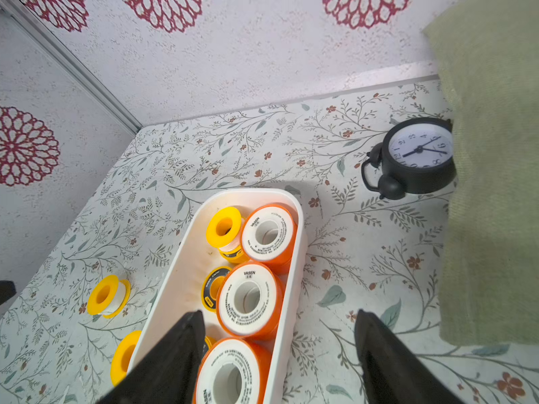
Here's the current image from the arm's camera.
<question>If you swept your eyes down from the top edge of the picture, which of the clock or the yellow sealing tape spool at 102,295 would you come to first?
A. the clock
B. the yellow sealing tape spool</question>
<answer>A. the clock</answer>
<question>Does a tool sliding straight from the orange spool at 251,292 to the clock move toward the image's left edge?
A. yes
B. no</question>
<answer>B. no</answer>
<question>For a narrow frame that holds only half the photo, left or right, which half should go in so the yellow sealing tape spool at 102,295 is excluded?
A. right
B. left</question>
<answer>A. right</answer>
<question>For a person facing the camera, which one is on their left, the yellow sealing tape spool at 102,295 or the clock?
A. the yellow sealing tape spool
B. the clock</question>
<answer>B. the clock</answer>
